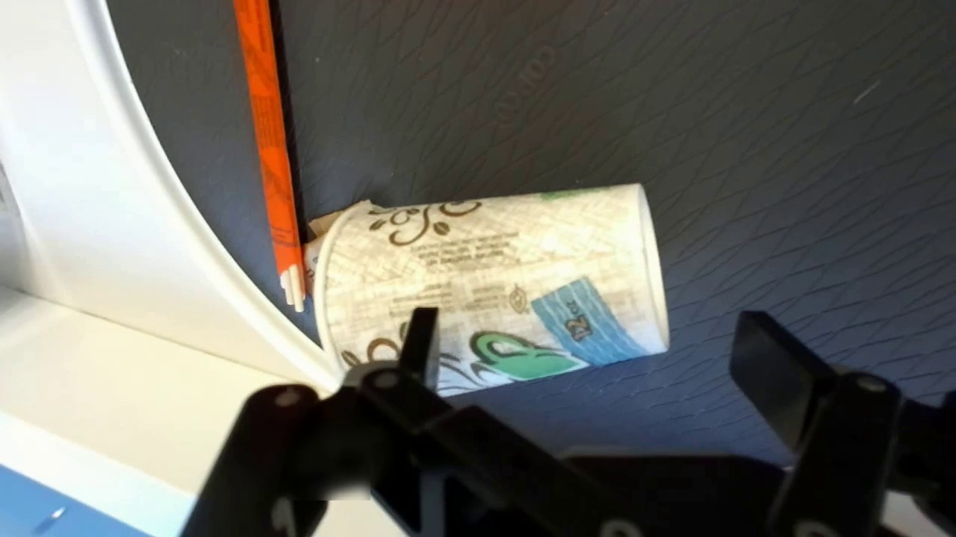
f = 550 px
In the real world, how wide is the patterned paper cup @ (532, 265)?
6.7 cm
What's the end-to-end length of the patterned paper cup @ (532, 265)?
11.6 cm
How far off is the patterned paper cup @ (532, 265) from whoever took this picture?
17.6 cm
